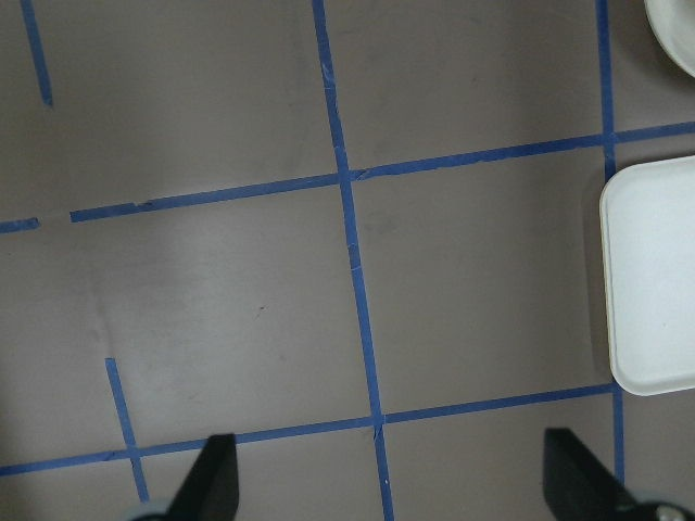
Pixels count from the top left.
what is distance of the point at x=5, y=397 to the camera 0.490 m from the camera.
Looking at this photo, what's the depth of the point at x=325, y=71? I'd say 0.433 m.
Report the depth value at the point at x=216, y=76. Looks like 0.433 m.
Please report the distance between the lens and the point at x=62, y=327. About 0.476 m from the camera.
